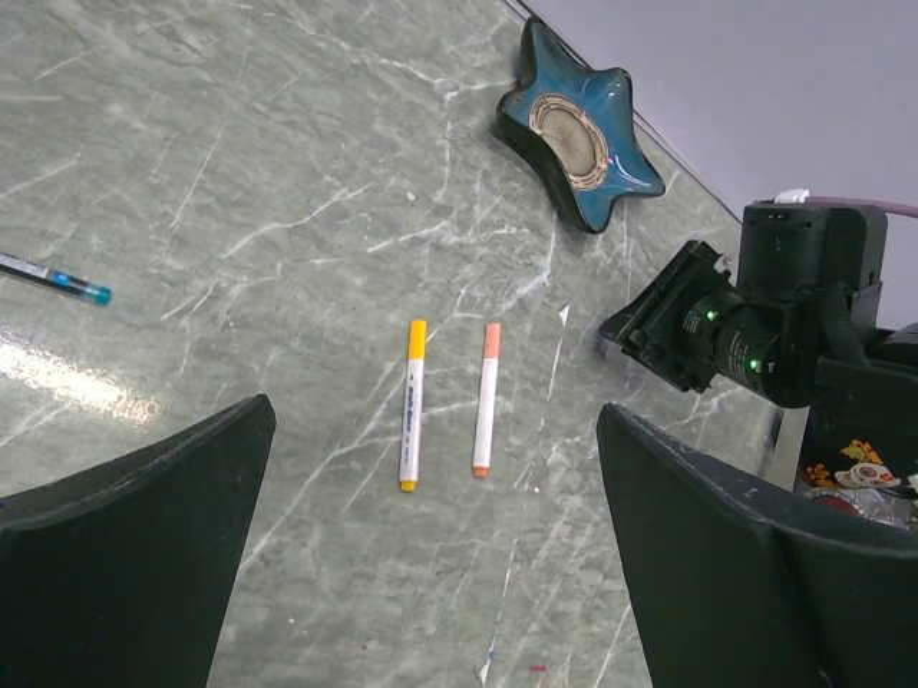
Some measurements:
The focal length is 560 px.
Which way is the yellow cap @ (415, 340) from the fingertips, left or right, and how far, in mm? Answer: Close to 27 millimetres to the left.
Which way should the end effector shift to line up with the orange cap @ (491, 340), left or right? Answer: Right, judging by the image.
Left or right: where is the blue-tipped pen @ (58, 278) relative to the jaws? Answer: Left!
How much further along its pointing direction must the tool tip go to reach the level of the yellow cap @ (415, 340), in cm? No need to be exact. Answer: About 19 centimetres.
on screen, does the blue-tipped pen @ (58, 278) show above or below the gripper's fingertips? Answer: The blue-tipped pen @ (58, 278) appears above the gripper's fingertips in the photo.
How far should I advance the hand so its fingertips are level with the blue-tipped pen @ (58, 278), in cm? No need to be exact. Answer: 13 centimetres.
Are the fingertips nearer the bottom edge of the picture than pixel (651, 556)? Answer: No.
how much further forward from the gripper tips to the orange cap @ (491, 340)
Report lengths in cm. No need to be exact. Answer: Roughly 21 centimetres ahead of the tips.
